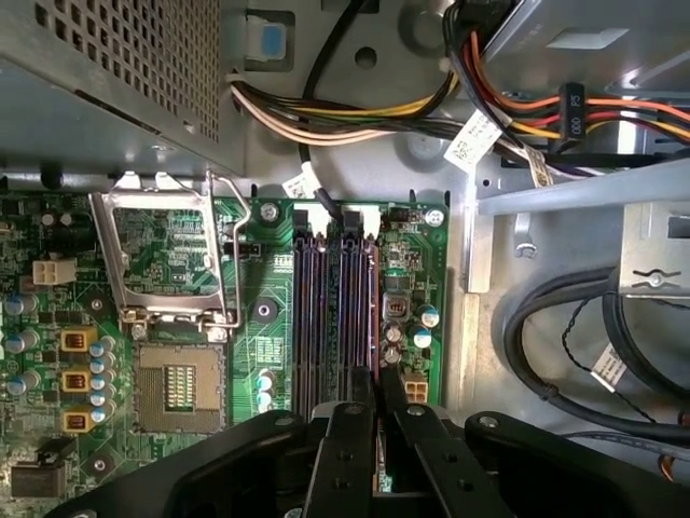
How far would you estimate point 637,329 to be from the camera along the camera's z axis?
206 mm

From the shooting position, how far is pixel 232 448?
0.314 ft

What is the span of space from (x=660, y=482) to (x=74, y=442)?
0.723 feet

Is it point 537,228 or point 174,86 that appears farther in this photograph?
point 537,228

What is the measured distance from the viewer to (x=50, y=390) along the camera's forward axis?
19.2 centimetres

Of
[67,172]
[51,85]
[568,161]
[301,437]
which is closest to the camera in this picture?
[51,85]

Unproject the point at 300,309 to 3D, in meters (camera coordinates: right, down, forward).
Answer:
(-0.020, 0.019, 0.185)

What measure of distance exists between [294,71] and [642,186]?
0.151 metres

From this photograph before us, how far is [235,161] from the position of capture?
17.9cm

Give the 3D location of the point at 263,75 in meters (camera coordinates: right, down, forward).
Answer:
(-0.037, -0.085, 0.190)

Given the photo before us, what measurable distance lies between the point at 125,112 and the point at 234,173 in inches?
3.57

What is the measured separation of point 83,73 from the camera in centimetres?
7.2

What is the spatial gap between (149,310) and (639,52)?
20.6 cm

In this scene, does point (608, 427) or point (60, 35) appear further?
point (608, 427)

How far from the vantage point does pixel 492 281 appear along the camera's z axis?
0.206 m

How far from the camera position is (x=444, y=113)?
186 mm

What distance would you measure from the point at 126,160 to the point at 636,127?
21.0 centimetres

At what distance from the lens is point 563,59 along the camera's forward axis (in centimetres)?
14.1

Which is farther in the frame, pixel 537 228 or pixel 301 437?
pixel 537 228

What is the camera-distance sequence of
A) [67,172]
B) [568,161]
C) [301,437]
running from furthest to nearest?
1. [67,172]
2. [568,161]
3. [301,437]

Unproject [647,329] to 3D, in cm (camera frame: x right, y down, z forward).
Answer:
(14.7, 3.2, 20.6)

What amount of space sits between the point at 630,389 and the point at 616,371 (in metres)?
0.012

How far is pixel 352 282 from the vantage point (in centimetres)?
18.3
